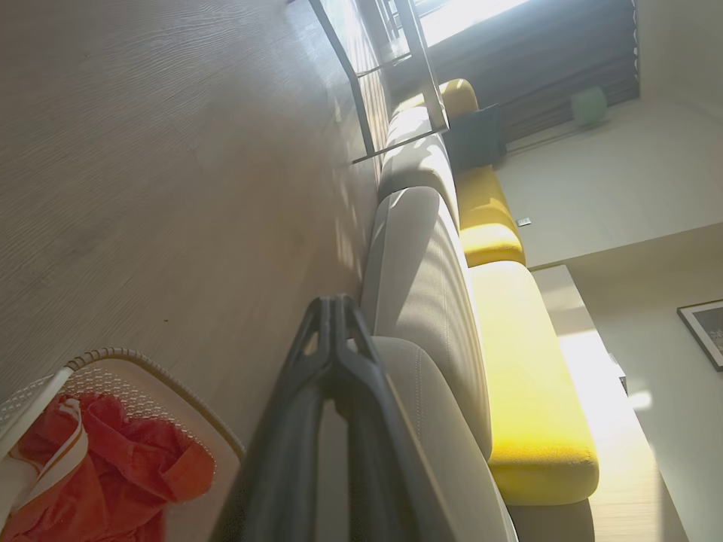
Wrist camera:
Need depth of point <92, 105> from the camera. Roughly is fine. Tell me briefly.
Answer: 525 millimeters.
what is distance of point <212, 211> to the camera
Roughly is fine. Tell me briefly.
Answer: About 707 millimeters.
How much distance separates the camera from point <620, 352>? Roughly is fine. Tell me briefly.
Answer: About 1956 millimeters from the camera.
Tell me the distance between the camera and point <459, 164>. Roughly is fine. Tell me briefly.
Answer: Around 2502 millimeters.
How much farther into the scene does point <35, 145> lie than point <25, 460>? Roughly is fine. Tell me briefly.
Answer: About 134 millimeters.
